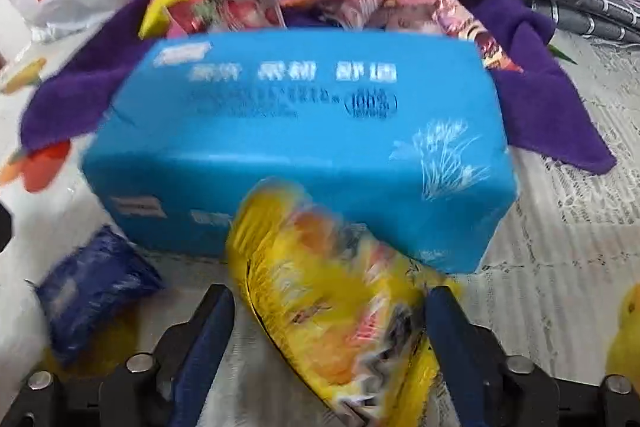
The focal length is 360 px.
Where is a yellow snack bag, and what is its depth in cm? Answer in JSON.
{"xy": [341, 322], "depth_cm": 9.5}
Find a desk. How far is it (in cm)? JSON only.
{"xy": [619, 222], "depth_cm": 14.6}
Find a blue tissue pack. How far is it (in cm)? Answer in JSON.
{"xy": [299, 145], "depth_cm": 10.6}
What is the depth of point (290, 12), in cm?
25.0
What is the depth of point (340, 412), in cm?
9.1
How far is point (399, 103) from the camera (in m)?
0.112
